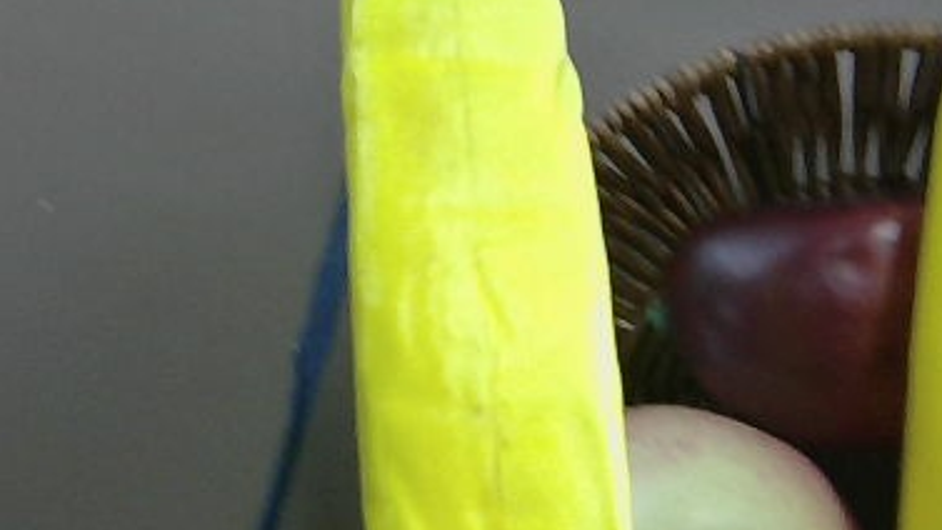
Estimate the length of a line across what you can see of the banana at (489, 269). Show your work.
Actual span ~ 2.9 cm
Opposite edges: (353, 279), (603, 261)
Span in pixels = sqrt((603 - 353)**2 + (279 - 261)**2) = 251 px
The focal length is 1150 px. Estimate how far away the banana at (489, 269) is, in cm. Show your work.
Distance = focal length * actual span / span in pixels = 1150 * 2.9 / 251 = 13.3 cm
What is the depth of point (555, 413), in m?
0.13
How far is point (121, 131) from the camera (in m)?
0.36
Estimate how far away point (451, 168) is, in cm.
13.5
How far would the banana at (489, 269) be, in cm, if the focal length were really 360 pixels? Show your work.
Distance = focal length * actual span / span in pixels = 360 * 2.9 / 251 = 4.2 cm
